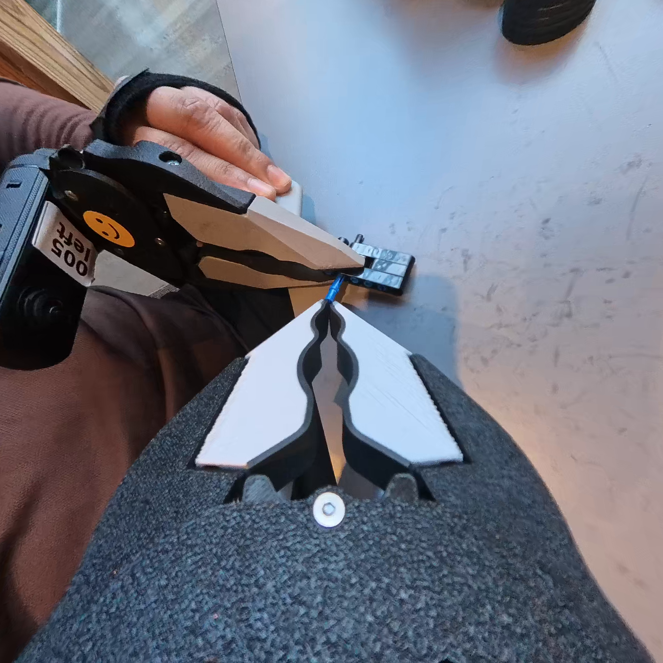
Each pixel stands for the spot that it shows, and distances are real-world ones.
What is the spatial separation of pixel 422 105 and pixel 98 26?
315.2 centimetres

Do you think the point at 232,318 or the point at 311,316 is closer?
the point at 311,316

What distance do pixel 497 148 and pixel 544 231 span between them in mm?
56

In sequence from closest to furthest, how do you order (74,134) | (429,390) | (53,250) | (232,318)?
1. (429,390)
2. (53,250)
3. (74,134)
4. (232,318)

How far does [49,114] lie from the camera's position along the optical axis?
0.198 m

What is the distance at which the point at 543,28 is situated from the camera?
5.83 inches

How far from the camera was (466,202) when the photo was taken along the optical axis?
0.155 meters

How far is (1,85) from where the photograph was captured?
0.212 metres

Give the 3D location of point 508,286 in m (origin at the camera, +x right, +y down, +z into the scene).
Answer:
(0.089, -0.023, 0.140)

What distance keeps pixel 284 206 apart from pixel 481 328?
123 millimetres

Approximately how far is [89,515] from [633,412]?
0.271 m

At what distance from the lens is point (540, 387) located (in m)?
0.128

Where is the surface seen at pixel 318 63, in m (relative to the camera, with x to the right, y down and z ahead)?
(-0.010, -0.205, 0.213)

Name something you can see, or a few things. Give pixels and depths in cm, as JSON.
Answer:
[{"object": "small blue pin", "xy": [334, 288], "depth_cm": 15.5}, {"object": "white table", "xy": [502, 179], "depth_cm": 15.0}, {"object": "black tyre", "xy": [541, 21], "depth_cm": 14.5}]

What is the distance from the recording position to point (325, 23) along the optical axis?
216 millimetres

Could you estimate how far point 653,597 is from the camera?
0.104 m

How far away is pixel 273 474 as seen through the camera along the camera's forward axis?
6.7cm

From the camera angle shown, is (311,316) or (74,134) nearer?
(311,316)
